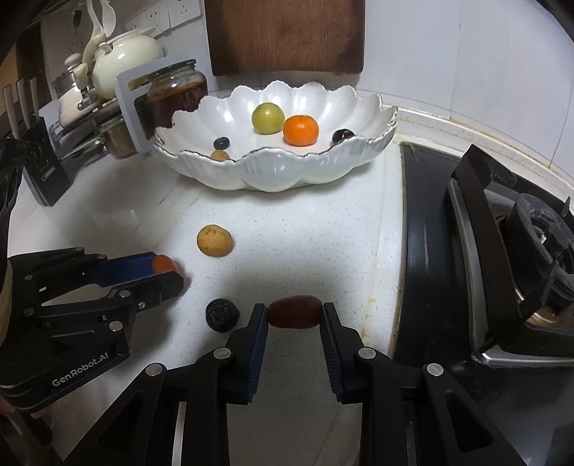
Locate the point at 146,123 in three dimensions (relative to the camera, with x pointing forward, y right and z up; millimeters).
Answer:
(319, -246, 196)

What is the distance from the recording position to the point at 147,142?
334mm

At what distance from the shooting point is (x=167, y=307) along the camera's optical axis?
149mm

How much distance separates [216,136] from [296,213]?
0.655 feet

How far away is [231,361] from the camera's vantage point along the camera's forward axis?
0.07m

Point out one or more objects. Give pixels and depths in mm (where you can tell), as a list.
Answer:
- black gas hob [515,259]
- wooden board [286,30]
- dark red date-like fruit [295,310]: 115 mm
- white teapot [121,60]

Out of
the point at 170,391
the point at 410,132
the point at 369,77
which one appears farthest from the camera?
the point at 410,132

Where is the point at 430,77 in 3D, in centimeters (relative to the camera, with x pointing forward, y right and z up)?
(24.8, 21.9, 24.8)

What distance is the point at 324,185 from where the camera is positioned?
0.23 meters

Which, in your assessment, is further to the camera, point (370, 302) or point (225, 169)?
point (225, 169)

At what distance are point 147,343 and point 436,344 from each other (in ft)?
0.64

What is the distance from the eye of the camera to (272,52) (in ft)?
0.95

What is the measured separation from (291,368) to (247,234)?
113 mm

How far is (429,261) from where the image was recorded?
0.504 feet

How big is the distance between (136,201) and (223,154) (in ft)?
0.43

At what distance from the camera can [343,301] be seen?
0.473ft

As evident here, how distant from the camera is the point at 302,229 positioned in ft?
0.63
